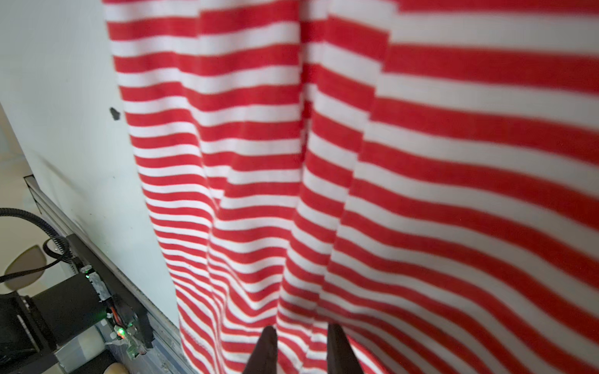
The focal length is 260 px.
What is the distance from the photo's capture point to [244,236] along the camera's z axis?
0.096 meters

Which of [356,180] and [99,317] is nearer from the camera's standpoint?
[356,180]

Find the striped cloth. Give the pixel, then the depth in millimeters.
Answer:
[323,167], 71 millimeters

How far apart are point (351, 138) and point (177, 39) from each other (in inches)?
2.48

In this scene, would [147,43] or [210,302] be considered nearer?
[147,43]

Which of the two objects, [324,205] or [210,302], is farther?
[210,302]

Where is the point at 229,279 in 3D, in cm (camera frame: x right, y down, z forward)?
(-3.2, 4.0, 11.6)

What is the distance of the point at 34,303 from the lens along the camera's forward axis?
11.27 inches

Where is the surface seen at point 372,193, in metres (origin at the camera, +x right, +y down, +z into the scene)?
(0.019, 0.002, 0.068)

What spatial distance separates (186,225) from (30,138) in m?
0.365

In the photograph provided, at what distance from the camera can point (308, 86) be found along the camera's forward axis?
67 millimetres

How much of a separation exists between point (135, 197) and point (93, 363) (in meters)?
0.656

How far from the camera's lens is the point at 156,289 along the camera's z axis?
23.9 centimetres

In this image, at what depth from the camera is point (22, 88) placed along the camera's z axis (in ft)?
0.886

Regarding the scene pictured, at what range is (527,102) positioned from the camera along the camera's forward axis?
4.6 centimetres

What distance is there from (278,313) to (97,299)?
12.78 inches

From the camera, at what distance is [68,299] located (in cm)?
30.0

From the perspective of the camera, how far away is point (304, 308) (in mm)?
98
